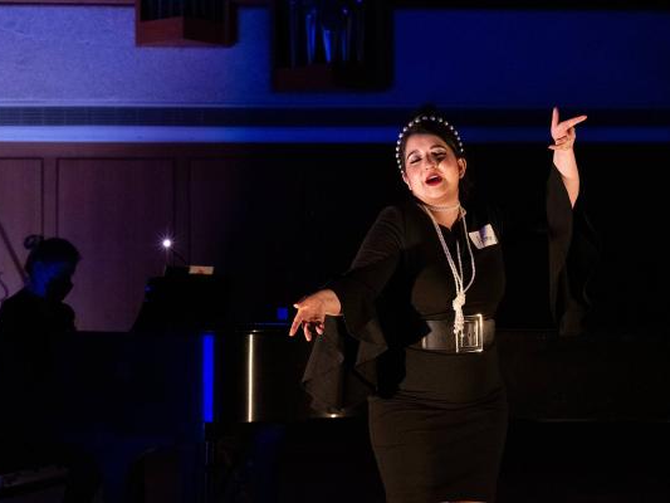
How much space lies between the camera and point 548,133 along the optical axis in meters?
14.5

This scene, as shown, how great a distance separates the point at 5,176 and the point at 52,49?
3.20 feet

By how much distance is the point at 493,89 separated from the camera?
47.2ft

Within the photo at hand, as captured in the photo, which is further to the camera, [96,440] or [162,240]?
[162,240]

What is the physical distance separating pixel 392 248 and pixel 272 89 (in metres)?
9.40

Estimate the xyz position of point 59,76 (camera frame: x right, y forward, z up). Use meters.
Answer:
(-1.98, 14.36, 1.26)

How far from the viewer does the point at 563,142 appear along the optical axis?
5.23 metres

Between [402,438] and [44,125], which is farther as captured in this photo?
[44,125]

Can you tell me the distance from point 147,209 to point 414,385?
956cm

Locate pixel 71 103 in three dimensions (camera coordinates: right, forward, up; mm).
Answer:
(-1897, 14338, 1062)

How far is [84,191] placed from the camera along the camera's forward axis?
14472mm

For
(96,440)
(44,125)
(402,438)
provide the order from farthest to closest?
1. (44,125)
2. (96,440)
3. (402,438)

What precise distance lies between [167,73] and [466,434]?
9684 millimetres

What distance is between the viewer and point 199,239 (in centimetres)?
1451

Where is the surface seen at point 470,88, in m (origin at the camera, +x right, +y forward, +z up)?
(0.98, 14.39, 1.17)

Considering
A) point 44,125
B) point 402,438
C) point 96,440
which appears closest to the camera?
point 402,438

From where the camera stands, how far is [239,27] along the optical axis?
1451 cm

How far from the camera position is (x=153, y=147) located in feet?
47.4

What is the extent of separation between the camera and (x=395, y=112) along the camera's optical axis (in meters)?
14.4

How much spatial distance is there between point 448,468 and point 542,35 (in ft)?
32.1

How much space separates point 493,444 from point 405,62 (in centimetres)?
941

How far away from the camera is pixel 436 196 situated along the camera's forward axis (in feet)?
17.2
